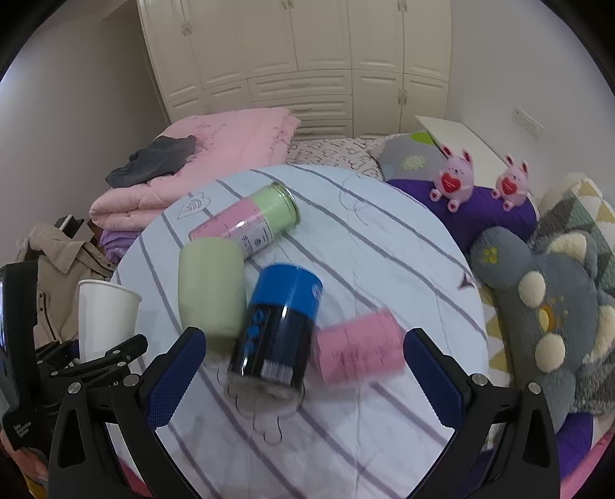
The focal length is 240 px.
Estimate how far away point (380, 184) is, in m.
0.373
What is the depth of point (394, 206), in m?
0.335
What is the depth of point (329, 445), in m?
0.164
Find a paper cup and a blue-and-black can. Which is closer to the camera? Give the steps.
Paper cup: pixel (107, 307), depth ≈ 14.8 cm
Blue-and-black can: pixel (274, 342), depth ≈ 17.5 cm
Comparison: 14.8 < 17.5
Closer: paper cup
